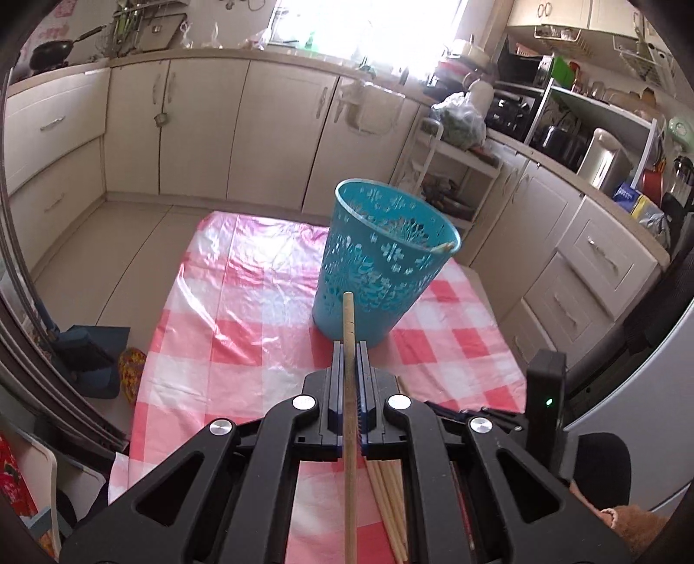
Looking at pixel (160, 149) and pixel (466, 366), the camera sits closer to pixel (466, 366).
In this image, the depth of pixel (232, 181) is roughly 109 cm.
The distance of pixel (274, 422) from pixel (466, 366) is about 33 cm.
